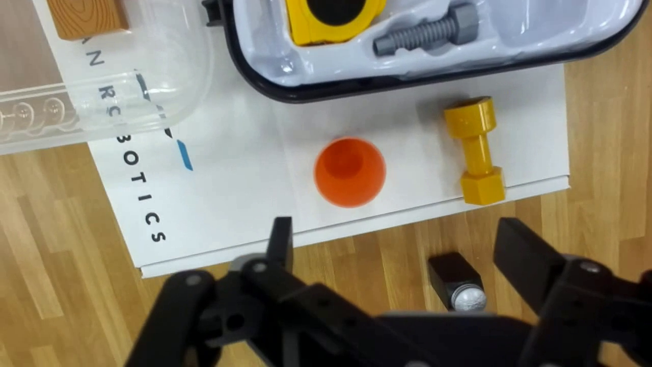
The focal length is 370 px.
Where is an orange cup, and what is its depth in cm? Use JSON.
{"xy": [349, 164], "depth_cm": 26.0}
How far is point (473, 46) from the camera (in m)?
0.195
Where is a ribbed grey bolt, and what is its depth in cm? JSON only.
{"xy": [454, 28], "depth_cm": 19.4}
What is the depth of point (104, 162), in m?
0.262
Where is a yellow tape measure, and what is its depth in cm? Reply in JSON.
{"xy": [327, 21], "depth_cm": 19.2}
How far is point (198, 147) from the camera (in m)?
0.261
